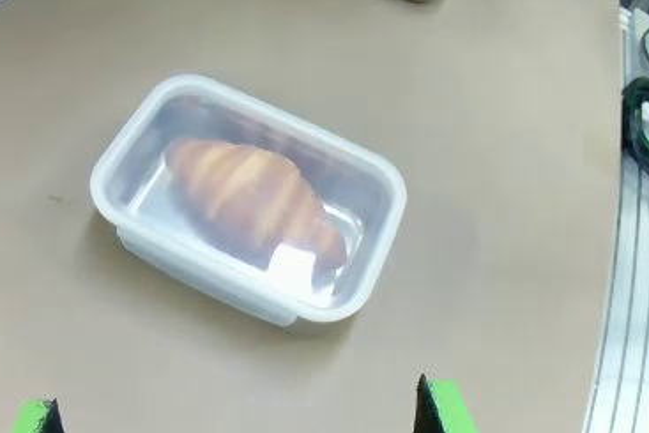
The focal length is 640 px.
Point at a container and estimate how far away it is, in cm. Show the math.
Pixel: (264, 209)
Edge pixels: (113, 140), (380, 266)
Apparent size = sqrt((380 - 113)^2 + (266 - 140)^2) = 295 px
Actual size ≈ 20.6 cm
Distance = focal length * actual size / apparent size = 640 * 20.6 / 295 = 44.7 cm
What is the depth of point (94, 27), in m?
0.548
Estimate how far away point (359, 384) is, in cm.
42.6
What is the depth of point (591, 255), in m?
0.507
